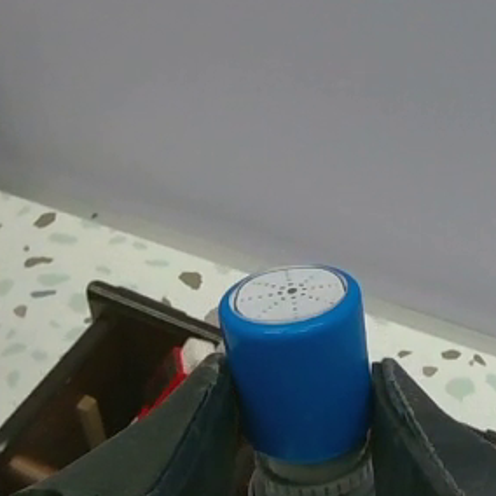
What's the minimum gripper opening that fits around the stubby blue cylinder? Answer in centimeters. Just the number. 2.6
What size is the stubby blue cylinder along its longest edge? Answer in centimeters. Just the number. 3.9
